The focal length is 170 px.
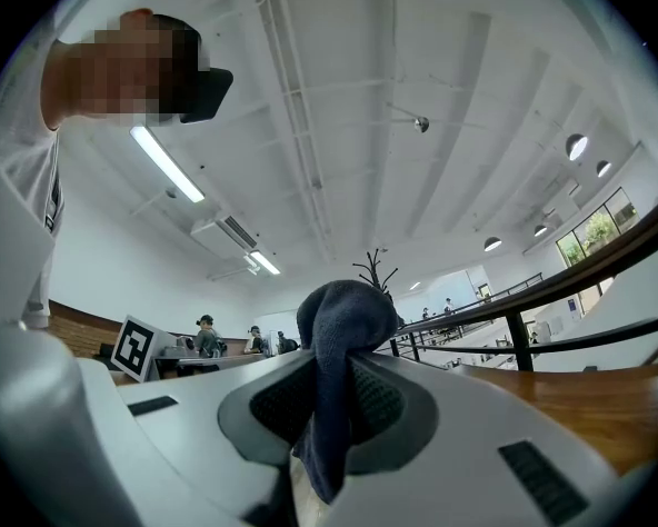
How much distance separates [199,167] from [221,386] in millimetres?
3960

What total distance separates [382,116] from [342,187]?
5.725ft

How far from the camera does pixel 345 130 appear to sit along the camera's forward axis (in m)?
2.65

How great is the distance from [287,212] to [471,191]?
216.11 inches

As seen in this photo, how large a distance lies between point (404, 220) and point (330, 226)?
2404 mm

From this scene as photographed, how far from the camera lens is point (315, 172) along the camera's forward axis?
3196mm

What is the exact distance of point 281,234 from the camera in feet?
15.50

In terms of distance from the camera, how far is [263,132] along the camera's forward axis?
2.35 m

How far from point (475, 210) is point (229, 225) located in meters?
7.44

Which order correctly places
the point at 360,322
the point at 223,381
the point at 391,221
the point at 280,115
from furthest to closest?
the point at 391,221 > the point at 280,115 > the point at 360,322 > the point at 223,381

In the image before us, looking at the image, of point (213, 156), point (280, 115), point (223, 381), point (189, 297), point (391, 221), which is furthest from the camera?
point (391, 221)

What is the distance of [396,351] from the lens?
1287mm

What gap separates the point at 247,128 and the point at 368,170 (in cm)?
257.2

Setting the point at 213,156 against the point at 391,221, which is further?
the point at 391,221

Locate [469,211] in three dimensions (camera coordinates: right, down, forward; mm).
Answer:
(4814, -1801, 4642)

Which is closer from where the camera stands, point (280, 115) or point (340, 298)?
point (340, 298)

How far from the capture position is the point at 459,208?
459.3cm

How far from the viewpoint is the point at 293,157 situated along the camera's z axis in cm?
275.3

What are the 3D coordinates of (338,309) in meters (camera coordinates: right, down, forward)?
(0.006, 0.029, 0.102)

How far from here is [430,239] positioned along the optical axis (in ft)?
19.40

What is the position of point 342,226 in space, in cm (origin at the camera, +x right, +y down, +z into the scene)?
(41.5, -111.3, 493.2)

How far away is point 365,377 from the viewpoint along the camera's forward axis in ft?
0.25

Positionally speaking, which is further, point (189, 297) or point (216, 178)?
point (189, 297)
